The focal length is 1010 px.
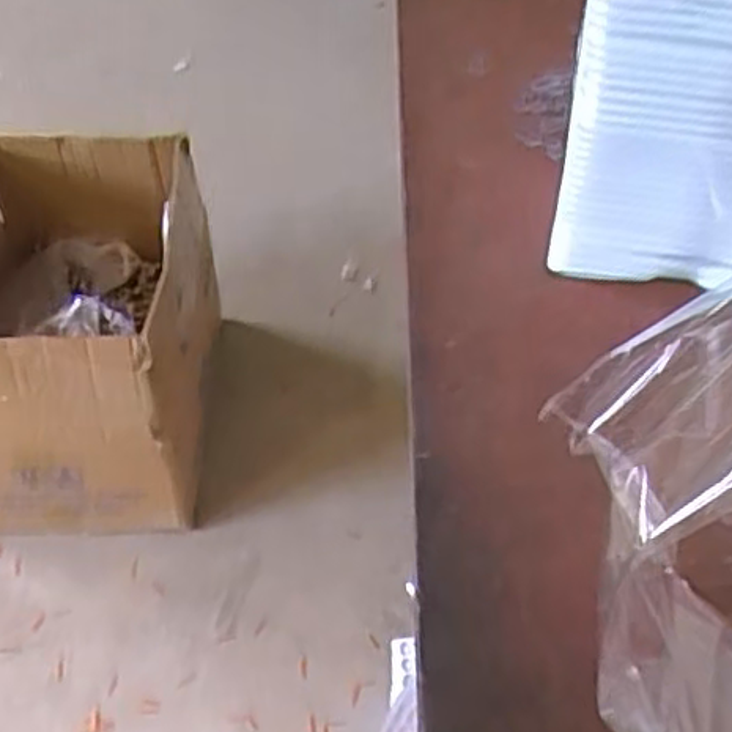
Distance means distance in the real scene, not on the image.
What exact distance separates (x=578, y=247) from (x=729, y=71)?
106 millimetres

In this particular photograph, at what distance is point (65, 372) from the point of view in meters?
1.03

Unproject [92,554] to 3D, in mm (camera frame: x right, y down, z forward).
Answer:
(-322, 224, 1215)

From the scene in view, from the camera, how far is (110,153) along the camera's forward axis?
4.158ft

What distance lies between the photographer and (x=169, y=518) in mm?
1203

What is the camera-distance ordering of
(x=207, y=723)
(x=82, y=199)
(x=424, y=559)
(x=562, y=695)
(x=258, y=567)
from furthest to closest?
(x=82, y=199)
(x=258, y=567)
(x=207, y=723)
(x=424, y=559)
(x=562, y=695)

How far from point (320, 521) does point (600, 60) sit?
0.91 m

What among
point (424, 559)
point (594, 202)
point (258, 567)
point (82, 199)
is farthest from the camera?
point (82, 199)

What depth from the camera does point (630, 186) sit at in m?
0.44

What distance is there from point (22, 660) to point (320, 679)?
332mm

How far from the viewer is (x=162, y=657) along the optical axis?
1126mm

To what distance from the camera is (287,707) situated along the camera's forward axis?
108.3cm

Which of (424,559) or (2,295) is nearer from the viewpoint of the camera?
(424,559)

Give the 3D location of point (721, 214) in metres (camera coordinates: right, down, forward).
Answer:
(0.156, -0.066, 0.436)

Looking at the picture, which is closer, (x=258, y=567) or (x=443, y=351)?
(x=443, y=351)

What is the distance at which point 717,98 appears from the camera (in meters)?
0.40

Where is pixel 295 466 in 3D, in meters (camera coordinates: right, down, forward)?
(-0.093, 0.134, 1.346)

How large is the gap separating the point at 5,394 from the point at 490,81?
2.160 ft

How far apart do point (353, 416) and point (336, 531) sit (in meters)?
0.21

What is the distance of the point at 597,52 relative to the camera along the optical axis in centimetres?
39.2

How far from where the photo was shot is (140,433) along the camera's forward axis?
3.498ft

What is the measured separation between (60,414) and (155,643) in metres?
0.28
